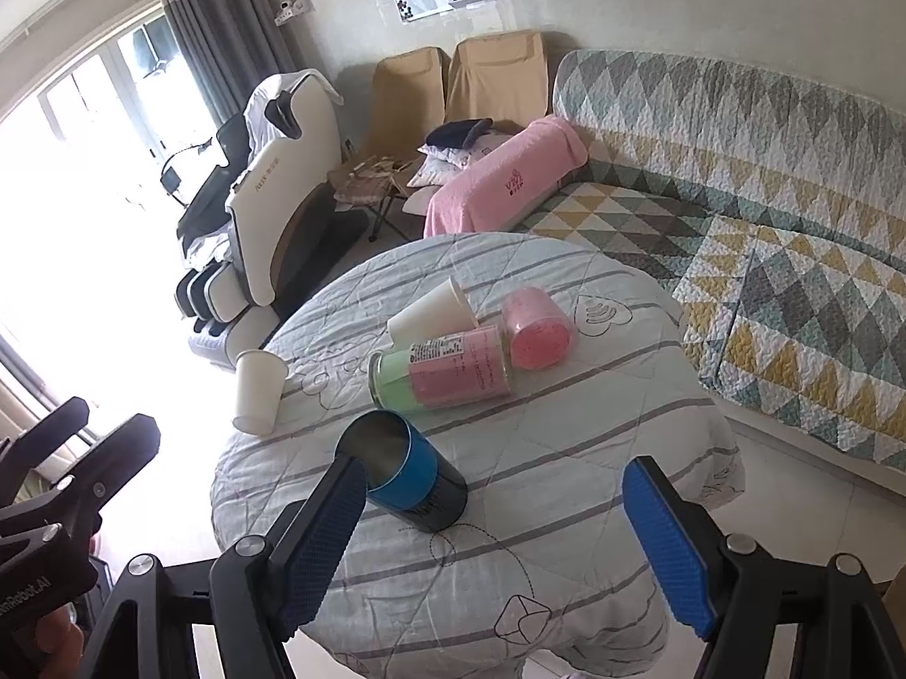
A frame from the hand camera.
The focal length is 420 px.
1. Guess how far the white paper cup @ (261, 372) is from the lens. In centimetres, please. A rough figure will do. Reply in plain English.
Its depth is about 45 cm.
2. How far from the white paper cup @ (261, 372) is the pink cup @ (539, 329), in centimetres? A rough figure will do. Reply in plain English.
33 cm
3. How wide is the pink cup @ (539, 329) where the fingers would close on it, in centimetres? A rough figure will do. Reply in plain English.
Looks like 6 cm.
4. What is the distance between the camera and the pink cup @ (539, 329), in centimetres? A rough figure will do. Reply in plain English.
It's 39 cm away.
